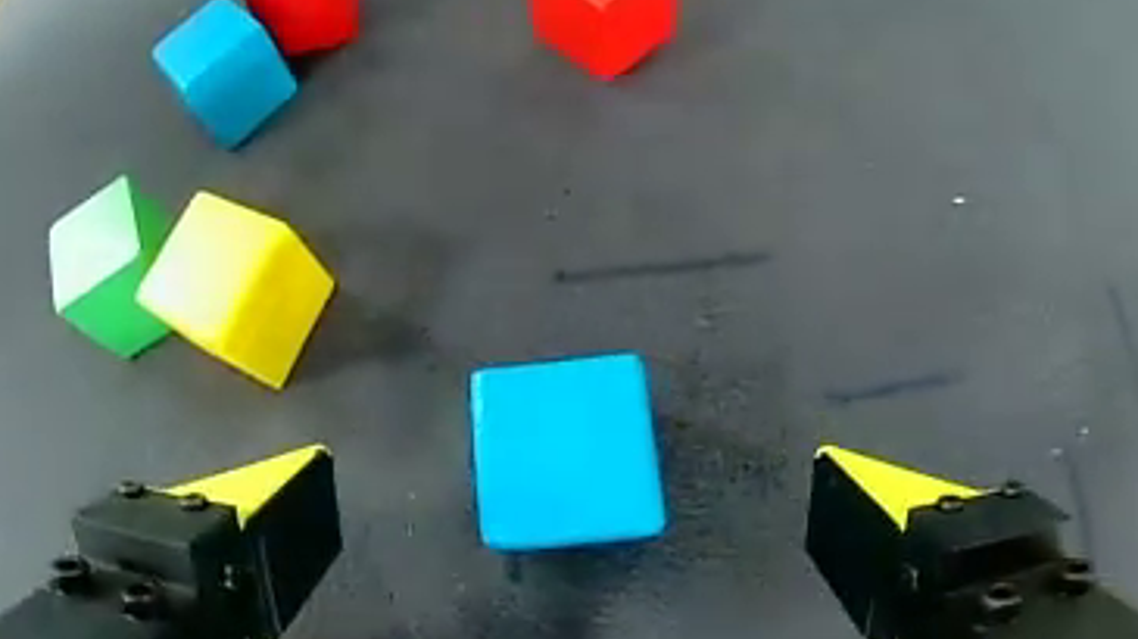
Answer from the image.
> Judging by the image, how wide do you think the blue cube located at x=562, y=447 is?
roughly 3.1 centimeters
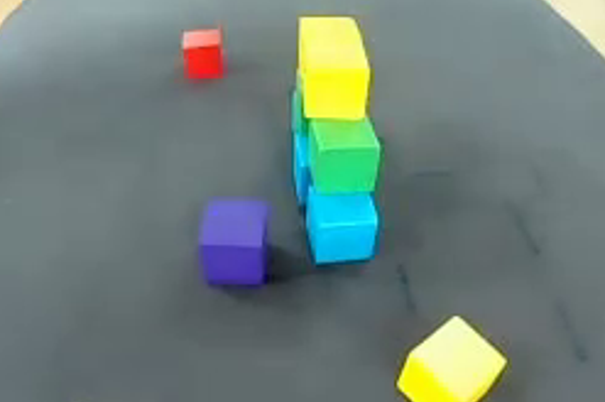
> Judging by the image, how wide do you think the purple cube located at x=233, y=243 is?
roughly 3.1 centimeters
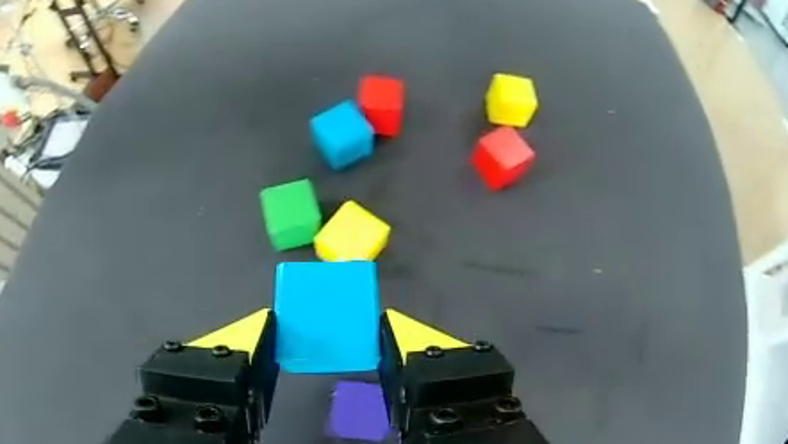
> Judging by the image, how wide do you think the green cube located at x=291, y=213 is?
roughly 3.4 centimeters
